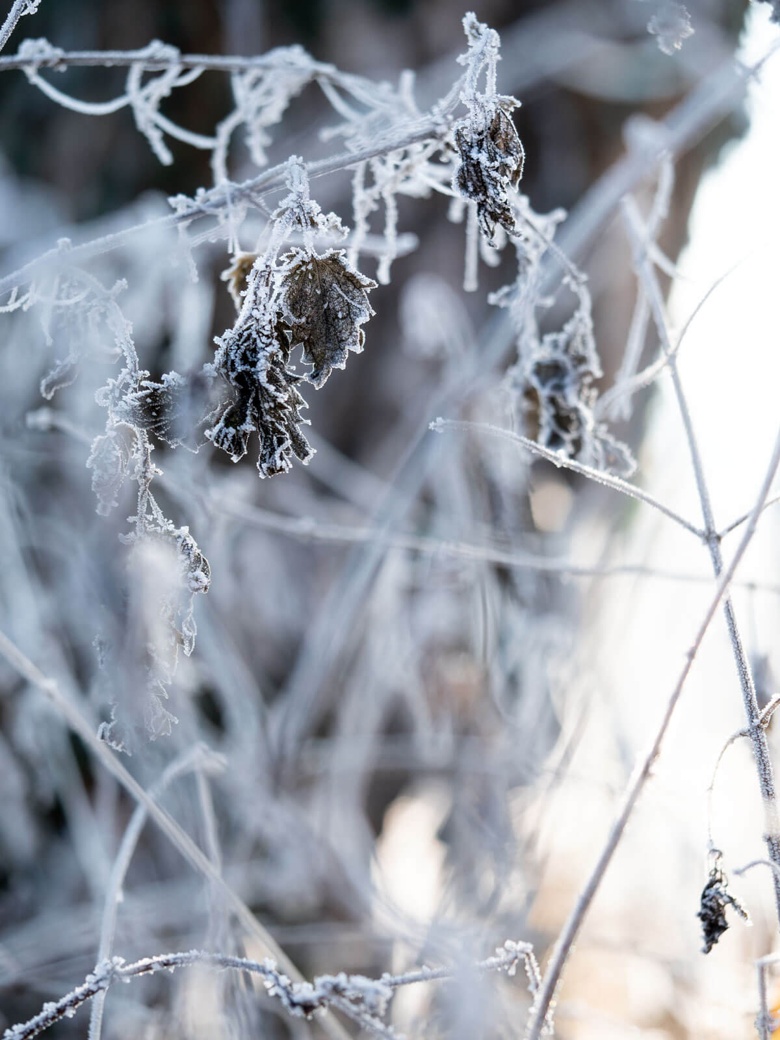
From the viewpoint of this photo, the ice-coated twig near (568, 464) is 0.269 m away.
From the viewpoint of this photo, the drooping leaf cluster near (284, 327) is 0.249 m away.
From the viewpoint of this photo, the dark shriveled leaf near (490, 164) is 0.244 m away.
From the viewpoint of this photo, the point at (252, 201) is 0.266 m away.
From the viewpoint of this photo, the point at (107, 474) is 0.249 m away.
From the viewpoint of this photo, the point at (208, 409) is 0.244 m away.
